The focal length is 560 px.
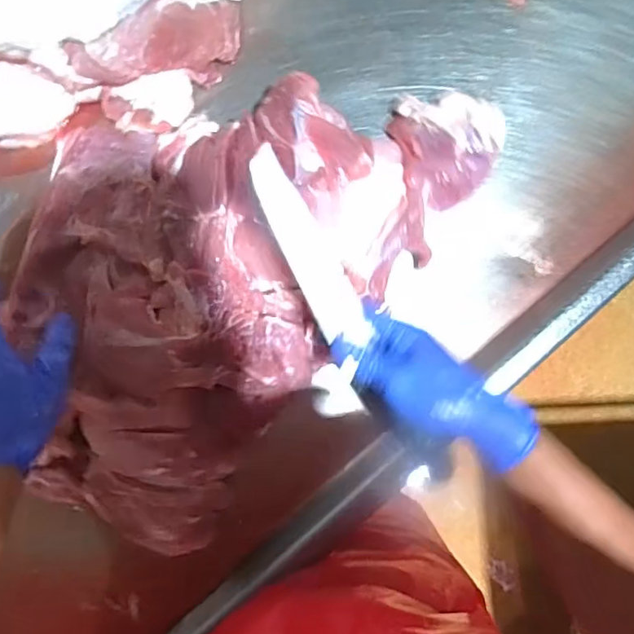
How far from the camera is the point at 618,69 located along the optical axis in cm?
60.8

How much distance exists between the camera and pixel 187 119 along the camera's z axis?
0.567 metres

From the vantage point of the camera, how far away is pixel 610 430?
1.388 metres

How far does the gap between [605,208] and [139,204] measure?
18.91 inches

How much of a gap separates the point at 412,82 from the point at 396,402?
15.05 inches

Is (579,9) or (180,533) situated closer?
(180,533)

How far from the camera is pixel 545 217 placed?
60.2cm

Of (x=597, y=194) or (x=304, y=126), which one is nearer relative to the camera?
(x=304, y=126)

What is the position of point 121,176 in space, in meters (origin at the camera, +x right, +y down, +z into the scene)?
(-0.184, -0.133, 0.527)

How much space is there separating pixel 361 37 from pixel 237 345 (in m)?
0.371

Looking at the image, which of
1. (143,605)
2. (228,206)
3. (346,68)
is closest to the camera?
(228,206)

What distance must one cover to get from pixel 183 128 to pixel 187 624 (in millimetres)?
475

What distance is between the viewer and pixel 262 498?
1.914 ft

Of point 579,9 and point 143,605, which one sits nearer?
point 143,605

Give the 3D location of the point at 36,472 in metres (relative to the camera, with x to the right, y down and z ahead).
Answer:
(-0.263, 0.145, 0.533)

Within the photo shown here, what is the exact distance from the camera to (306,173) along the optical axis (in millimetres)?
486

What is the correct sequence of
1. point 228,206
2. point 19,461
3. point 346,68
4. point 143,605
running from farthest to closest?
point 346,68 > point 143,605 > point 228,206 > point 19,461

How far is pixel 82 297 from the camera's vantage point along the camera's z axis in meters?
0.501

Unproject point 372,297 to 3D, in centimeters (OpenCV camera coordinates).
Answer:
(5.3, -2.0, 54.4)

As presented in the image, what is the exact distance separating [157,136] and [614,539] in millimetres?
509

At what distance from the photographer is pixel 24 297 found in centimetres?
50.4

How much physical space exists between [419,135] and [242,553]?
457mm

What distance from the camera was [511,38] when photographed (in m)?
0.608
